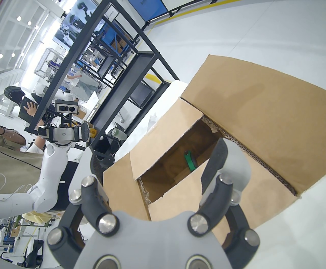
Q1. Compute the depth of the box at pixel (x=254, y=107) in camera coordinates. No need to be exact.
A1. 0.19 metres

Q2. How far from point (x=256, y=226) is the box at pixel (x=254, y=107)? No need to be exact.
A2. 0.17 metres

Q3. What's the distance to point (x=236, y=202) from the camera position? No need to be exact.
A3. 0.07 metres

